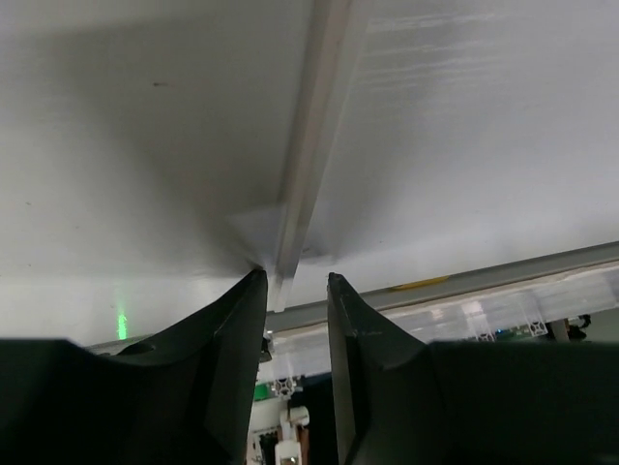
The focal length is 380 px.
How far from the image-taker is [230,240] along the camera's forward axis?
120 millimetres

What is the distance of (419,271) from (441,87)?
142mm

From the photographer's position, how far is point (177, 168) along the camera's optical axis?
0.264ft

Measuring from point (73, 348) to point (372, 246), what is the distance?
0.417 ft

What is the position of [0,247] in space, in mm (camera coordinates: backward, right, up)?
(-95, -78, -3)

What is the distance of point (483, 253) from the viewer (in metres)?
0.199

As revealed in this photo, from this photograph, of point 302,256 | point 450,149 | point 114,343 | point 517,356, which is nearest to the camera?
point 517,356

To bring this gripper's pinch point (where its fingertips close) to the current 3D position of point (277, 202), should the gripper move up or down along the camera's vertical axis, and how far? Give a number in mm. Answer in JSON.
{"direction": "up", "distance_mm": 26}

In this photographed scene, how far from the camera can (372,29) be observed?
0.059 meters

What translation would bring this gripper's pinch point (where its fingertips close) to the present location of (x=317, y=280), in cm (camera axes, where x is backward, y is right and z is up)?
(-3.1, 1.0, -0.4)

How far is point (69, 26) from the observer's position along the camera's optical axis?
0.155 feet

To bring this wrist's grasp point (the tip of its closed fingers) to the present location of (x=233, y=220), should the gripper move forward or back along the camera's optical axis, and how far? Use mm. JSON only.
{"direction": "back", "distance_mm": 42}

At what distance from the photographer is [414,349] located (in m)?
0.072

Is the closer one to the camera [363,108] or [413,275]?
[363,108]

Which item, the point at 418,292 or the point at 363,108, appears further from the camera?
the point at 418,292

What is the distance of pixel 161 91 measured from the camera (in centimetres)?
6.1

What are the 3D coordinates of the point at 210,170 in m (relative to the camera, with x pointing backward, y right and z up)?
(-0.084, -0.022, 0.014)

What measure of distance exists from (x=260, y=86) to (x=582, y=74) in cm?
7.0

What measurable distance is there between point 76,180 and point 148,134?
0.021 metres

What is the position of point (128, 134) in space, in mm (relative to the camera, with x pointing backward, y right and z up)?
(-69, -33, 18)

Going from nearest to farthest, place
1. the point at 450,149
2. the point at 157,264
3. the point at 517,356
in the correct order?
the point at 517,356
the point at 450,149
the point at 157,264

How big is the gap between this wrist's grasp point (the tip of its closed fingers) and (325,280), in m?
0.037

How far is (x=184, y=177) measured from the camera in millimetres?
84

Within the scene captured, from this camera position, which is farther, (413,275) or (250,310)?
(413,275)

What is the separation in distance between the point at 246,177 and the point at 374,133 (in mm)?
31

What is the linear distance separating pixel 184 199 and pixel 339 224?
2.09 inches

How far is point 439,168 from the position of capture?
0.347ft
